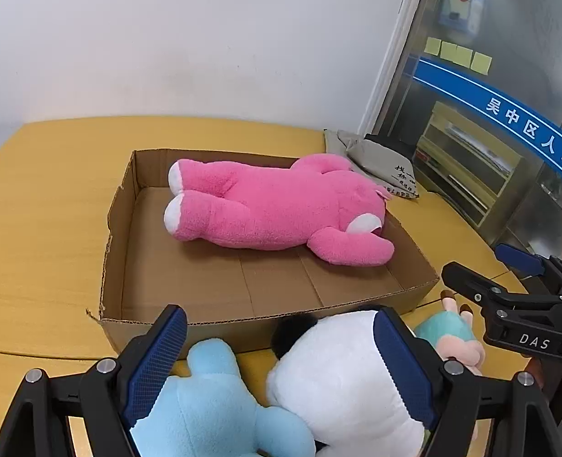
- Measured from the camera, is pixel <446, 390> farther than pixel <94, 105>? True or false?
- false
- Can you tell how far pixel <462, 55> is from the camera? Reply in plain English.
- 71.9 centimetres from the camera.
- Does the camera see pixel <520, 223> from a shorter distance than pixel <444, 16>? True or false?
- true
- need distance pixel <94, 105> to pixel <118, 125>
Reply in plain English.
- My estimate is 15.0 centimetres.
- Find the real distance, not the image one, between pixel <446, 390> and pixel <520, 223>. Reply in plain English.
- Somewhere around 90.0 centimetres.
